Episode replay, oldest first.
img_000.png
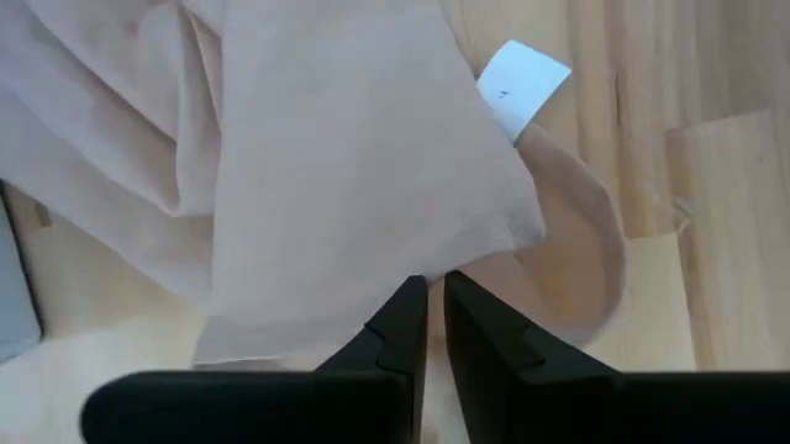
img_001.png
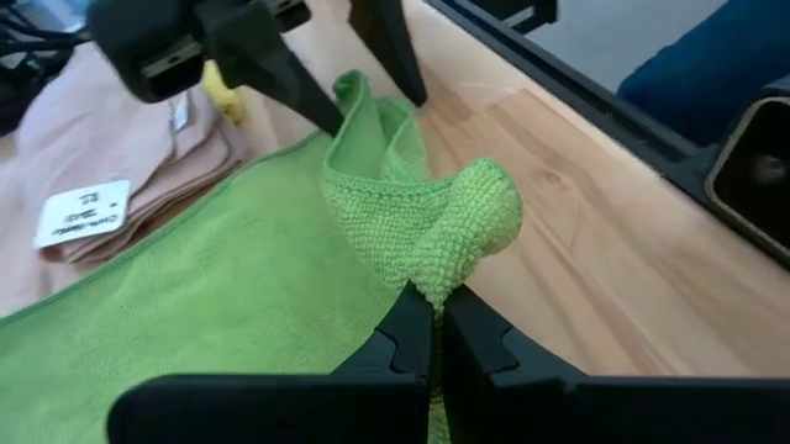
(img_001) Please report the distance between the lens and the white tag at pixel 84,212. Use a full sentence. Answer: The distance between the camera and the white tag at pixel 84,212 comes out to 22.3cm.
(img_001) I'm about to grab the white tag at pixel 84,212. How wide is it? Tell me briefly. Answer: Measured across, the white tag at pixel 84,212 comes to 5.2cm.
